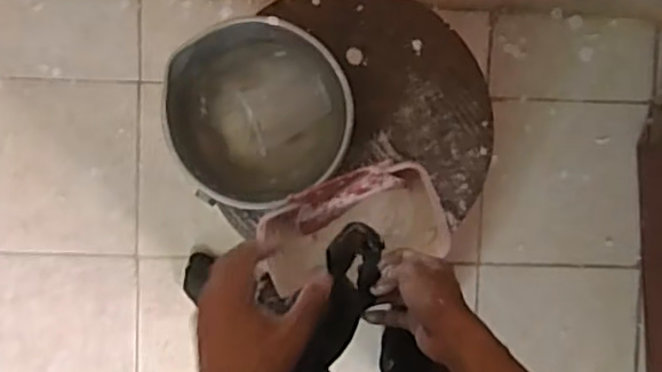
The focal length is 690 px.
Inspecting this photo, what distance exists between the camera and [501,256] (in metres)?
1.226

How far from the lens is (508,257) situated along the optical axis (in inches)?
48.23

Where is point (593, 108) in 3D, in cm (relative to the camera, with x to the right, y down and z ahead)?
(47.5, -13.9, 120.7)

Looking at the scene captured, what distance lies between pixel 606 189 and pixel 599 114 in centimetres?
14.0

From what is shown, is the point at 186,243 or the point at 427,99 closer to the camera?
the point at 427,99

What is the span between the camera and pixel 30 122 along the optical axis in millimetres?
1257

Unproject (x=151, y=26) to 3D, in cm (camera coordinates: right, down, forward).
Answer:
(-30.5, -27.4, 121.9)

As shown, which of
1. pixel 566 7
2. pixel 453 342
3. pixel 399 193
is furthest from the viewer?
pixel 566 7

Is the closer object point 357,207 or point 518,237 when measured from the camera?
point 357,207

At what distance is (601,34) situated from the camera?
1190 mm

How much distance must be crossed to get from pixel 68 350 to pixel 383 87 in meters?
0.830

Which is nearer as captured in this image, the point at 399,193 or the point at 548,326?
the point at 399,193

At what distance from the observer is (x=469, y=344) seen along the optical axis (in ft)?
1.786

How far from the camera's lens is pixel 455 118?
2.534 ft

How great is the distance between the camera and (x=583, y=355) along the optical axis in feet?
4.050

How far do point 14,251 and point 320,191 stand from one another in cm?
80.1

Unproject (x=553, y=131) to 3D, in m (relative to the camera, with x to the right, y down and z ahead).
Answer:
(0.403, -0.098, 1.216)

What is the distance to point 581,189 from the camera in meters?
1.233

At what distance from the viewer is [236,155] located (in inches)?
30.16

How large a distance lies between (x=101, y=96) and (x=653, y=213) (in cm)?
98.9

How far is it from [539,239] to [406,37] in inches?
23.75

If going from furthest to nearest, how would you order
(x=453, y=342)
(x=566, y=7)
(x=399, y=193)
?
1. (x=566, y=7)
2. (x=399, y=193)
3. (x=453, y=342)

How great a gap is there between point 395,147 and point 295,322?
0.307 m
